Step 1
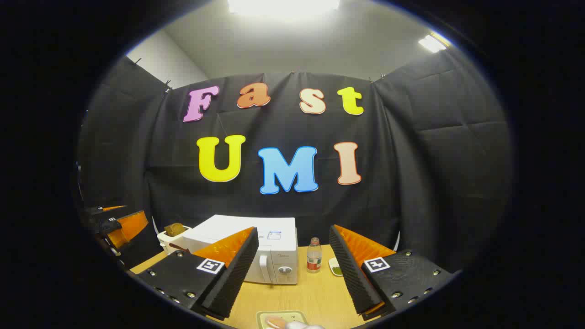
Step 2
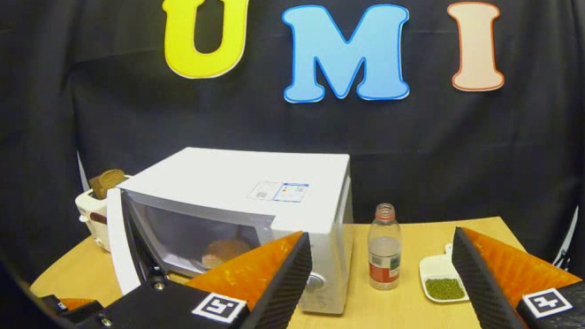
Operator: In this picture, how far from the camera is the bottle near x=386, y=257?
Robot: 43.8cm.
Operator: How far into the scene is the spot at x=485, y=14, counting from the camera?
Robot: 53.2cm.
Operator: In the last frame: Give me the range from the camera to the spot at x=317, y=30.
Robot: 66.6cm.
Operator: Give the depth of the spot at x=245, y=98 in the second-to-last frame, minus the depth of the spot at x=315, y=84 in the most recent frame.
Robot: 13.2cm.
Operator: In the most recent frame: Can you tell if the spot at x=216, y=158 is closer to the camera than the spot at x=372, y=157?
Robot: Yes.
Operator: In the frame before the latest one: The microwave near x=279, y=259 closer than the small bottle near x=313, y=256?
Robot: Yes.
